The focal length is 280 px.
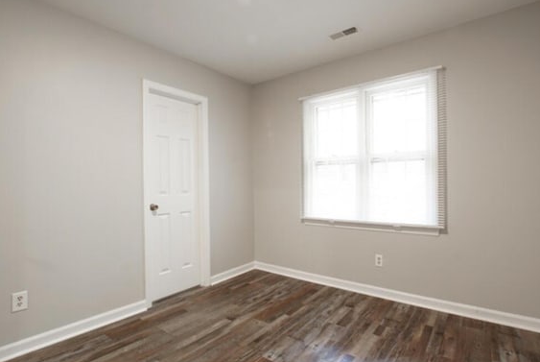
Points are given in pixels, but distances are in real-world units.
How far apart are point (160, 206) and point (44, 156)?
3.56 feet

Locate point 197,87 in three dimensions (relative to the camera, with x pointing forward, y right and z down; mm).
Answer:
(3315, -844, -1075)

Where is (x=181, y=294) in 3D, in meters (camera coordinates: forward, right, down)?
(3.10, -0.97, 1.25)

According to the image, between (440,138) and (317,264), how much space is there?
1.90 m

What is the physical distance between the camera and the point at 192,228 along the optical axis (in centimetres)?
334

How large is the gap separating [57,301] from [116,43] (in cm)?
224

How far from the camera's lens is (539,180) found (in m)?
2.19

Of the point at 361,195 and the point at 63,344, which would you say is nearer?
the point at 63,344

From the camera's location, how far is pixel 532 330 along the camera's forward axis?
7.11 feet

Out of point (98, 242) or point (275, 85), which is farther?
point (275, 85)

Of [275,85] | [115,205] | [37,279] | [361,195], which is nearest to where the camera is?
[37,279]

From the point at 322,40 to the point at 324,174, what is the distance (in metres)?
1.45

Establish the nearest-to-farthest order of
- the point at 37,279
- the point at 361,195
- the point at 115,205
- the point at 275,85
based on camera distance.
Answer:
the point at 37,279, the point at 115,205, the point at 361,195, the point at 275,85

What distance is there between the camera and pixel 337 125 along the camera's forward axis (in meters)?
3.33

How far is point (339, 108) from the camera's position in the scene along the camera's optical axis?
3.31 meters

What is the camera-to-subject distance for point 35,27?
218 cm

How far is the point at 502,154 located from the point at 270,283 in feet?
8.61

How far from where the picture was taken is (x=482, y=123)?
7.91 ft

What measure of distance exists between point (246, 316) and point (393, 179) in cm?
198

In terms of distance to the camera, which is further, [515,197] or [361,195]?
[361,195]

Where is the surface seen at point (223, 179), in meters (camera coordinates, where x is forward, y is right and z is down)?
(3.64, -0.59, -0.02)

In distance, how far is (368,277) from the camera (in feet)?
9.87

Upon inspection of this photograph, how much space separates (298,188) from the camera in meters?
3.59
